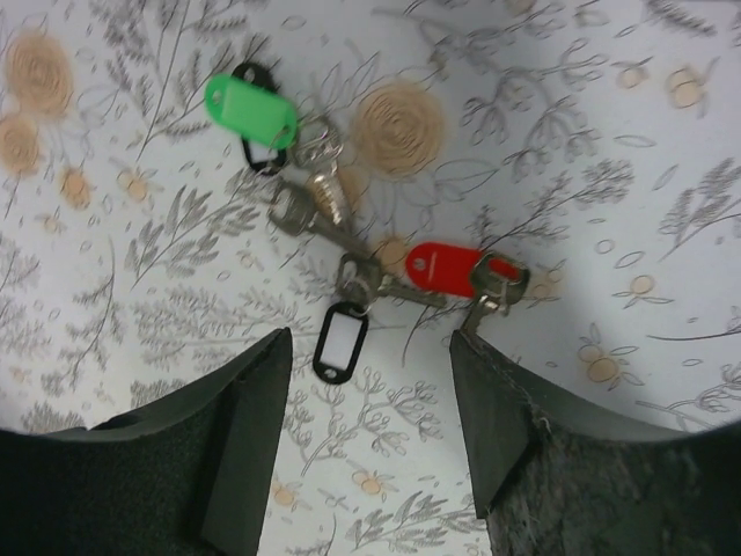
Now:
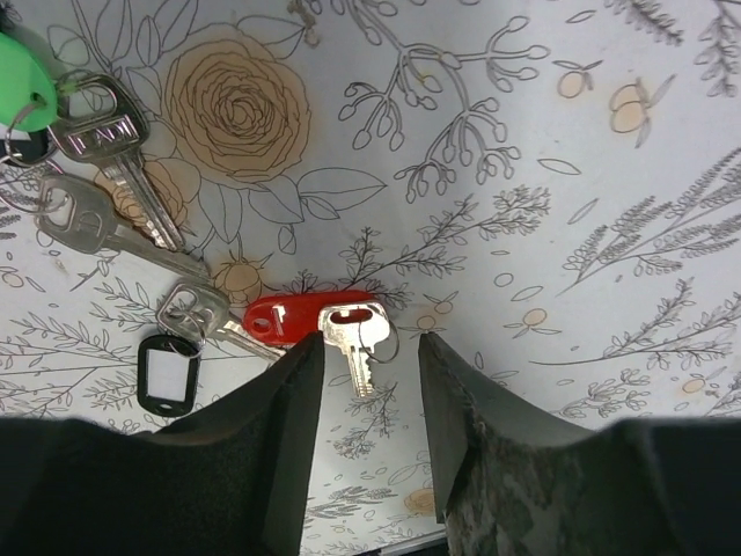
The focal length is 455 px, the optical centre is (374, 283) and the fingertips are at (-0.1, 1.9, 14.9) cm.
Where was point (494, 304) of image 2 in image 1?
[600, 271]
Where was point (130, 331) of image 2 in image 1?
[312, 303]
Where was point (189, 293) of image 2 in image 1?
[355, 267]
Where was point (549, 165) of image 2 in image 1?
[625, 140]
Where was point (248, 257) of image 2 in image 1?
[398, 235]
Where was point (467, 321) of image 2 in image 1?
[577, 289]
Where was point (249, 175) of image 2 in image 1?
[401, 171]
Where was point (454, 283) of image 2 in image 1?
[560, 251]
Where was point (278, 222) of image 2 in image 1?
[420, 206]
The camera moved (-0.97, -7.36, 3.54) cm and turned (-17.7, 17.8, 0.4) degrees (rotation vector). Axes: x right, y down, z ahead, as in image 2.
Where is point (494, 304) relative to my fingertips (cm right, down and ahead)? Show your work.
Same point in image 1: (600, 271)
Lens distortion: small
Without the rotation = (600, 271) rotated by (17.7, -17.8, -0.4) degrees = (449, 131)
Disparity in y = 131 - 304 = -173 px
Pixels from centre = 131 - 283 = -152 px
Depth = (focal length · move down - pixels from centre · move ahead) / disparity = (455 · (-7.36) - (-152) · 3.54) / (-173) = (-3348.8 - (-538.08)) / (-173) = -2810.72 / (-173) = 16.2 cm
Right of the camera = (x - centre x) · depth / focal length = (494 - 374) · 16.2 / 455 = 4.3 cm
Down from the camera = (y - centre y) · depth / focal length = (304 - 283) · 16.2 / 455 = 0.7 cm
From the fingertips = (right, down, depth) - fingertips = (4.3, 0.7, 16.2) - (-0.1, 1.9, 14.9) = (4.4, -1.2, 1.3) cm
Between the fingers? no
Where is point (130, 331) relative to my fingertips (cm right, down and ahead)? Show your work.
Same point in image 1: (312, 303)
Lens distortion: small
Without the rotation = (312, 303) rotated by (17.7, -17.8, -0.4) degrees = (149, 154)
Disparity in y = 154 - 331 = -177 px
Pixels from centre = 154 - 283 = -129 px
Depth = (focal length · move down - pixels from centre · move ahead) / disparity = (455 · (-7.36) - (-129) · 3.54) / (-177) = (-3348.8 - (-456.66)) / (-177) = -2892.14 / (-177) = 16.3 cm
Right of the camera = (x - centre x) · depth / focal length = (130 - 374) · 16.3 / 455 = -8.7 cm
Down from the camera = (y - centre y) · depth / focal length = (331 - 283) · 16.3 / 455 = 1.7 cm
From the fingertips = (right, down, depth) - fingertips = (-8.7, 1.7, 16.3) - (-0.1, 1.9, 14.9) = (-8.6, -0.2, 1.4) cm
Between the fingers? no
